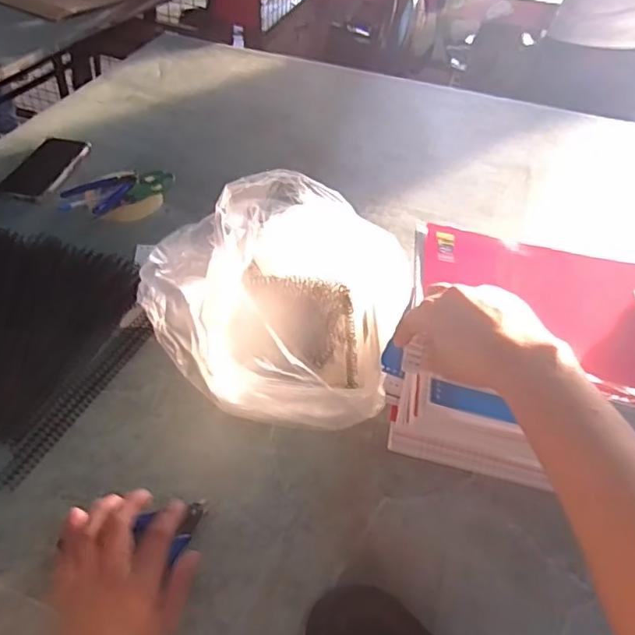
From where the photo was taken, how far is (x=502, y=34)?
2.390 metres

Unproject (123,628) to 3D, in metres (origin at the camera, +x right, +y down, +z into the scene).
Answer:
(-0.133, 0.213, 0.375)

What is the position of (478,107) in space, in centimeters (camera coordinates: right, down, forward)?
(32.6, -43.2, 113.8)

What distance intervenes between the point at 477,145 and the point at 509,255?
1.731 feet

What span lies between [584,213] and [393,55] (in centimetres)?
97.8

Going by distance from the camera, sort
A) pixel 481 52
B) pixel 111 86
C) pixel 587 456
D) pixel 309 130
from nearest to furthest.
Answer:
pixel 587 456, pixel 309 130, pixel 111 86, pixel 481 52

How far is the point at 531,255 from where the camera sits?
1.863ft

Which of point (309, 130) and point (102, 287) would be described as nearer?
point (102, 287)

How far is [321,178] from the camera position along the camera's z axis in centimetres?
88.4

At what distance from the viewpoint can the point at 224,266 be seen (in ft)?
1.939

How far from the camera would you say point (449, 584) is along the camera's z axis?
46.6cm

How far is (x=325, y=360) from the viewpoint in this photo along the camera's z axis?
616 mm

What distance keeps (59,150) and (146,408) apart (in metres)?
0.527

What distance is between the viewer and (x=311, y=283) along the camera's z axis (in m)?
0.680

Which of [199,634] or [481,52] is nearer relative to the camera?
[199,634]

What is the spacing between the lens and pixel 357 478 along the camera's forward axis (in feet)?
1.725

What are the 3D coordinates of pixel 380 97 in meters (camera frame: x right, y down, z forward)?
(0.127, -0.449, 1.120)

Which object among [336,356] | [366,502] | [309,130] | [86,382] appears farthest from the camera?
[309,130]

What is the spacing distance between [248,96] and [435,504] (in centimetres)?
85.4

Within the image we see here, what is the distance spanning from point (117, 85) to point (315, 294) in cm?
74.7

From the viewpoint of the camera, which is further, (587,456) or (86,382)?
(86,382)

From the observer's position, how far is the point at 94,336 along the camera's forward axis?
1.971ft

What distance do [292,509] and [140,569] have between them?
149 mm
